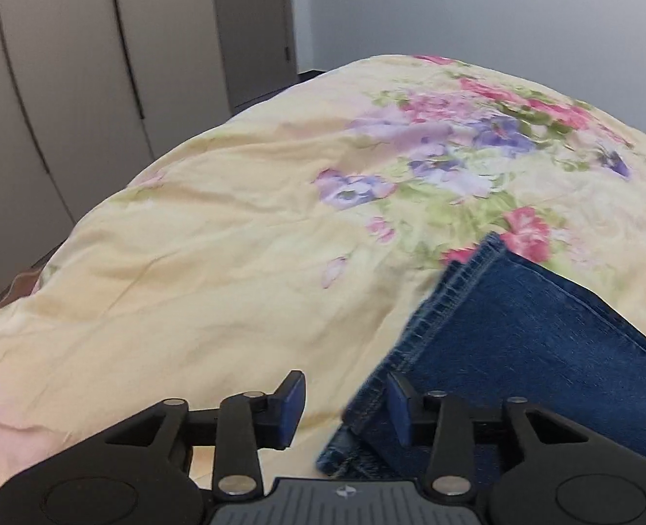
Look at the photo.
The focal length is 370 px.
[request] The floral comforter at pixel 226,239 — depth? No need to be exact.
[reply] 28cm
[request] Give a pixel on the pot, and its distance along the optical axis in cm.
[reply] I can't answer that: there isn't a pot in the photo.
